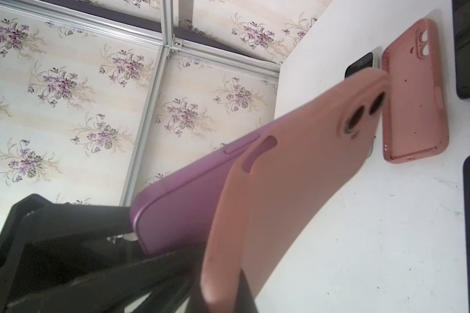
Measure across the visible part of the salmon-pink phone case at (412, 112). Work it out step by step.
Real size ≈ 15.4 cm
Opposite edges: (404, 32), (417, 158)
Apparent size = sqrt((417 - 404)^2 + (158 - 32)^2) = 127 px
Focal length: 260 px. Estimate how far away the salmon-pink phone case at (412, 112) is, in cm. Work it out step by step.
Distance from the camera = focal length * real size / apparent size = 260 * 15.4 / 127 = 31.5 cm
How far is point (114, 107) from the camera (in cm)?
82.0
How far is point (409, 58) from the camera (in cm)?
31.8
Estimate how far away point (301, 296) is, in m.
0.454
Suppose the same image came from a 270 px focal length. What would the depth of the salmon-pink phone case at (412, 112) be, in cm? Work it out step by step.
Distance from the camera = focal length * real size / apparent size = 270 * 15.4 / 127 = 32.7 cm
